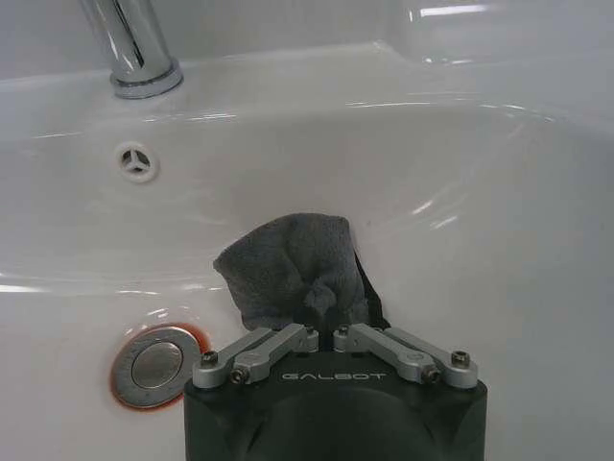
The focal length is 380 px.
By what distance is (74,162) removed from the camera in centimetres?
23.9

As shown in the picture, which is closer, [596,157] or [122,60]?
[596,157]

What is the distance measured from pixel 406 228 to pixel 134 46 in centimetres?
20.8

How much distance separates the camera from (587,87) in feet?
0.646

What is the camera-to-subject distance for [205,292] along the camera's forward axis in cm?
26.9

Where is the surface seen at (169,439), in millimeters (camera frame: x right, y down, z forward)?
(-76, 119, 215)

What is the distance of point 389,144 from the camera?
22.2cm

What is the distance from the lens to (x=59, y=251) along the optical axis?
0.879ft

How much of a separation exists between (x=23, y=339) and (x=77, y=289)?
4.6 cm

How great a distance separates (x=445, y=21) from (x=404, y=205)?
0.126 metres

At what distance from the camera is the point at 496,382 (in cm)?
22.1

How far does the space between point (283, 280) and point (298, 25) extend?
0.186 m

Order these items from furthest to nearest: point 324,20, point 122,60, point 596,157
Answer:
point 324,20
point 122,60
point 596,157

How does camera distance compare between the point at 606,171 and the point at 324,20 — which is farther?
the point at 324,20

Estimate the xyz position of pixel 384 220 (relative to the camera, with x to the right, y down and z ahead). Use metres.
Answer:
(0.055, -0.009, 0.248)

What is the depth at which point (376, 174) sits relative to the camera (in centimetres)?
23.2

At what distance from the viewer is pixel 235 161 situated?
234 millimetres

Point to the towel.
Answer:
(288,264)

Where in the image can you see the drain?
(153, 365)
